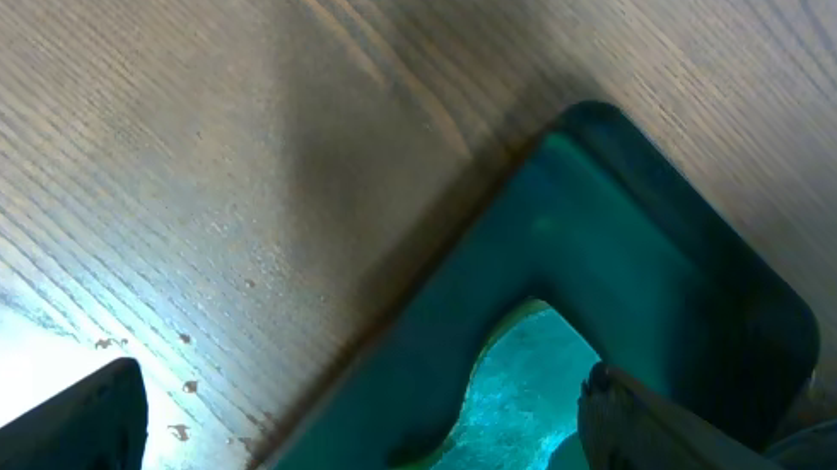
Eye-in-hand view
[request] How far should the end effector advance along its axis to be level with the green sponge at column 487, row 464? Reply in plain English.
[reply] Measured along the approach axis, the fingertips are short of the green sponge at column 487, row 464 by 10.0 cm.
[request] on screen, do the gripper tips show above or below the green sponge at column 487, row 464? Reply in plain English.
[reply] In the photo, the gripper tips are above the green sponge at column 487, row 464.
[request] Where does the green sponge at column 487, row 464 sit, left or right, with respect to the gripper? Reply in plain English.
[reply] Compared with the jaws, the green sponge at column 487, row 464 is off to the right.
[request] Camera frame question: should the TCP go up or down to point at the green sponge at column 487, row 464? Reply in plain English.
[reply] Going by the hand-eye camera, the hand must shift toward the green sponge at column 487, row 464 down.
